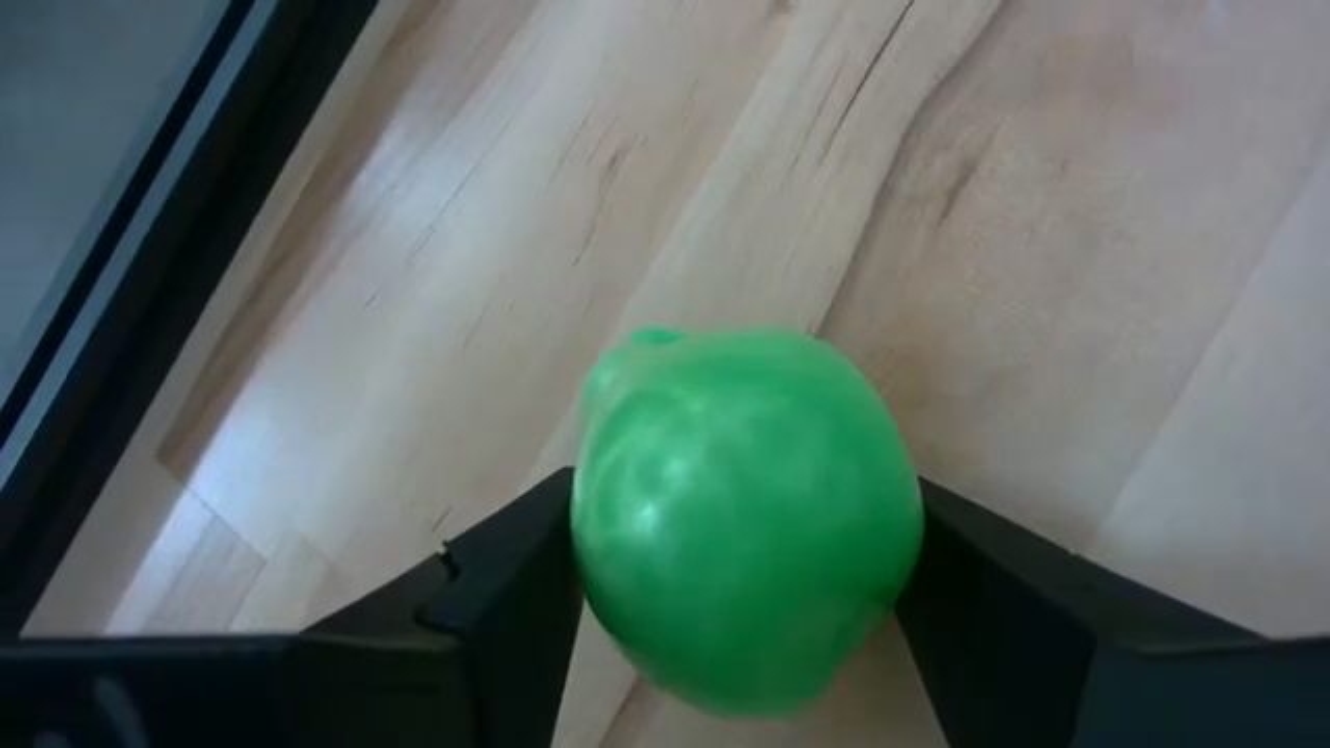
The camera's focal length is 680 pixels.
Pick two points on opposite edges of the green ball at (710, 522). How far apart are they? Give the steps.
Real span: about 4.4 cm
Edge pixels: (572, 522), (921, 522)
Span in the image = 921 - 572 = 349 px
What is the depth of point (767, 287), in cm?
12.7
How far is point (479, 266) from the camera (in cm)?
14.6
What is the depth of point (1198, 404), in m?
0.105
